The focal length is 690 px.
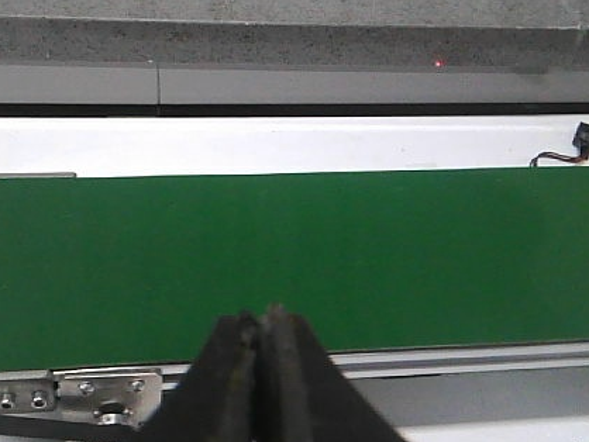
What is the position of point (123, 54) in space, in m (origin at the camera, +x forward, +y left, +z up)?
(0.571, 0.144, 0.140)

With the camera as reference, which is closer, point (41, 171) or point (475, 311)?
point (475, 311)

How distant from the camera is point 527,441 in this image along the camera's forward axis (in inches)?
16.20

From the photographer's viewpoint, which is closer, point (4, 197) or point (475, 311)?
point (475, 311)

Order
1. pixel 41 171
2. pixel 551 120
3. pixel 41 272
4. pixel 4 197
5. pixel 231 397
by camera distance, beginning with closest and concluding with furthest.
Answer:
pixel 231 397 → pixel 41 272 → pixel 4 197 → pixel 41 171 → pixel 551 120

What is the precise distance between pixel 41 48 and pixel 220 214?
0.249m

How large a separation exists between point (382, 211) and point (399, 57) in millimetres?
222

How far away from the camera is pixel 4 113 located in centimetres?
59.9

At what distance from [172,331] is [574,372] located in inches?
10.30

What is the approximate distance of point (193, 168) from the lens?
0.570 metres

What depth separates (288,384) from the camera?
0.087 metres

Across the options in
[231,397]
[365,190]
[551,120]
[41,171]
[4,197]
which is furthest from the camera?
[551,120]

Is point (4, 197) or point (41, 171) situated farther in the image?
point (41, 171)

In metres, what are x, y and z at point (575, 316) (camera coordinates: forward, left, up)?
(0.393, -0.154, -0.052)

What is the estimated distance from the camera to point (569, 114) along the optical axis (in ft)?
2.281

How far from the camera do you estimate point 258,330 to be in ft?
0.360

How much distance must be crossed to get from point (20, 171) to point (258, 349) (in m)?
0.489

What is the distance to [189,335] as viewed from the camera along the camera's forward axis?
35.4 centimetres

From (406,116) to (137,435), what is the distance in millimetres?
619

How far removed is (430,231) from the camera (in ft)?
1.424

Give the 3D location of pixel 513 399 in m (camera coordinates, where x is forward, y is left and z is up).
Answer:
(0.432, -0.132, -0.108)

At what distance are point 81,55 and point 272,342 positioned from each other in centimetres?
52.2

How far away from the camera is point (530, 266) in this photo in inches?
16.49
